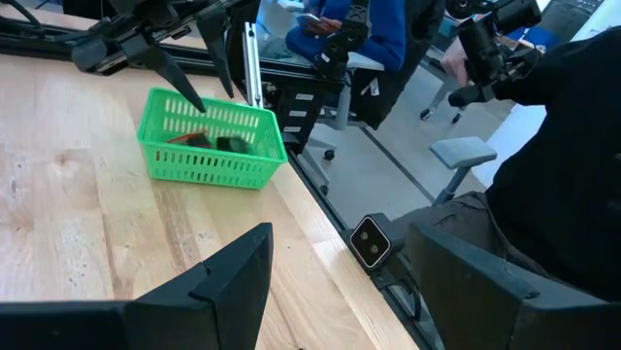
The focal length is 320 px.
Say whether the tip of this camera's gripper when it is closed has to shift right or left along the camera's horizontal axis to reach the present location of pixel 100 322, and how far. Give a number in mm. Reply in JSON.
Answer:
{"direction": "left", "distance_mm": 34}

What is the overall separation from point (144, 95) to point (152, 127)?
12.3cm

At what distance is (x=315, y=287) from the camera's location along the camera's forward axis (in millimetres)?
306

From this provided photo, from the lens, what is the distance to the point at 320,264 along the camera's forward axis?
1.079ft

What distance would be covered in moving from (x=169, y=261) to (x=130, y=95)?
27.9 centimetres

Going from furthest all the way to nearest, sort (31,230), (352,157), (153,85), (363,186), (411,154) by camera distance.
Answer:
(411,154) > (352,157) > (363,186) > (153,85) > (31,230)

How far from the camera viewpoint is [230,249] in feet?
0.270

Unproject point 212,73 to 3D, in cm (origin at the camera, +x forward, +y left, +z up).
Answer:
(56.5, 18.1, 18.9)

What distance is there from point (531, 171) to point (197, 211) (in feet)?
2.324

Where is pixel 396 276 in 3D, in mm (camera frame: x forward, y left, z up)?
(329, -87, -103)

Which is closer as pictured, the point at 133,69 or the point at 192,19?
the point at 192,19

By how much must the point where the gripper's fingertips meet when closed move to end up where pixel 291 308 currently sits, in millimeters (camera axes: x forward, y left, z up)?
(170, 29, -97)

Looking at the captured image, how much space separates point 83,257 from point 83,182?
0.290 ft

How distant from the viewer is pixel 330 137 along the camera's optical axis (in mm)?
2324

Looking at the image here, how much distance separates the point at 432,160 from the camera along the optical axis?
2.656 metres

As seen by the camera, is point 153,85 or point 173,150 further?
point 153,85

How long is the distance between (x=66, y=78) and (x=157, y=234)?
0.290 meters

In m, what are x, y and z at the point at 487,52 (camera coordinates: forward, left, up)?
(0.446, -0.250, 0.180)

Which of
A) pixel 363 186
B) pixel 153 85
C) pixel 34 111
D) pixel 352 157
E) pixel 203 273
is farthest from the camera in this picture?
pixel 352 157

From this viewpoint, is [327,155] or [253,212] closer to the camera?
[253,212]

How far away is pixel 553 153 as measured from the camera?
638mm

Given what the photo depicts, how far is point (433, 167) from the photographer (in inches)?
100.85

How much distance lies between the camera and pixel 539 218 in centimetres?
66.3

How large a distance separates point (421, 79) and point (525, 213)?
3.462 meters

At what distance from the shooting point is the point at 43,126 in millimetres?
335

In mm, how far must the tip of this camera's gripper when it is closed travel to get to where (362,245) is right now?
246

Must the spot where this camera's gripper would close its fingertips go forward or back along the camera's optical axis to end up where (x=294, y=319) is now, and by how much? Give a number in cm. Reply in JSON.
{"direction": "forward", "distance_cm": 16.3}
